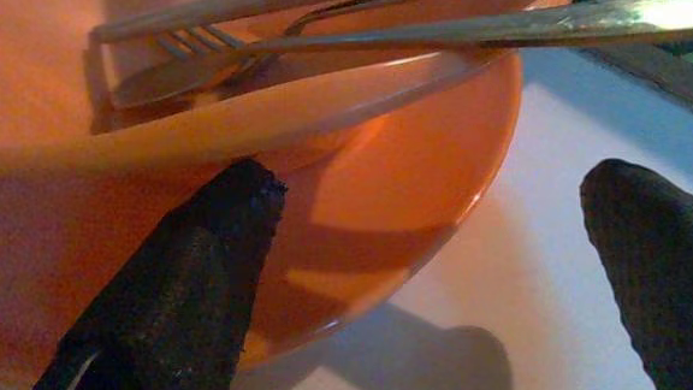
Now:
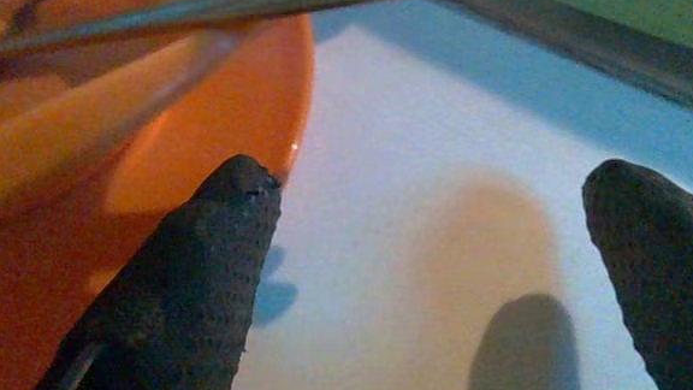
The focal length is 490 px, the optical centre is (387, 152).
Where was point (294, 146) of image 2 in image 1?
[475, 197]
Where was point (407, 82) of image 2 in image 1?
[584, 160]
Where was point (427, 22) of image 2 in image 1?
[608, 110]
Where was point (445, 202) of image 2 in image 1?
hidden
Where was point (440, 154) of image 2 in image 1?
hidden
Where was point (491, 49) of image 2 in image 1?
[673, 146]
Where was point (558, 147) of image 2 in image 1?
out of view
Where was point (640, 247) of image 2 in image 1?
on the gripper
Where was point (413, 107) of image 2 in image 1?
hidden
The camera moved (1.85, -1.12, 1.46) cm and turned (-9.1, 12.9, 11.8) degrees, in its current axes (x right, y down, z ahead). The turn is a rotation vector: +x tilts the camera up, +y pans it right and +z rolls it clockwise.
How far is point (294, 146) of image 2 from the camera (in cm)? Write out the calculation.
Match in image 1: (475, 197)
Lens distortion: small
Corrected for the turn = (475, 197) rotated by (9.1, -12.9, -11.8) degrees = (364, 112)
Disparity in x = 364 − 294 = 70 px
Pixels from centre = 364 − 387 = -23 px
Depth = (focal length × move right − pixels from centre × move ahead) / disparity = (490 × 1.85 − (-23) × 1.46) / 70 = (906.5 − (-33.58)) / 70 = 940.08 / 70 = 13.4 cm
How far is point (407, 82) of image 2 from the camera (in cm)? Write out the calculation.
Match in image 1: (584, 160)
Lens distortion: small
Corrected for the turn = (584, 160) rotated by (9.1, -12.9, -11.8) degrees = (457, 56)
Disparity in x = 457 − 407 = 50 px
Pixels from centre = 457 − 387 = 70 px
Depth = (focal length × move right − pixels from centre × move ahead) / disparity = (490 × 1.85 − 70 × 1.46) / 50 = (906.5 − 102.2) / 50 = 804.3 / 50 = 16.1 cm
